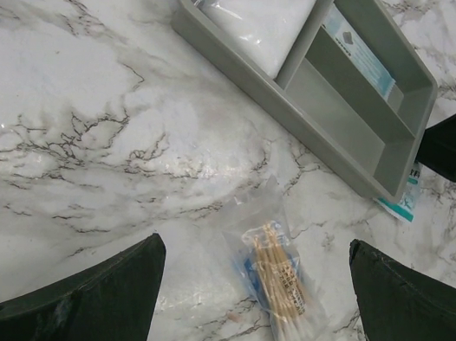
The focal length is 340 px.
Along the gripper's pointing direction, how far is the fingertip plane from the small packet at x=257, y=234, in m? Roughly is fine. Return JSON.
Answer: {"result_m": 0.07}
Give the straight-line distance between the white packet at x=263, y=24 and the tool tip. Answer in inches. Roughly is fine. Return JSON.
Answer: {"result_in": 6}
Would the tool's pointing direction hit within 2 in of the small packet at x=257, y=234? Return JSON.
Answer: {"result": false}
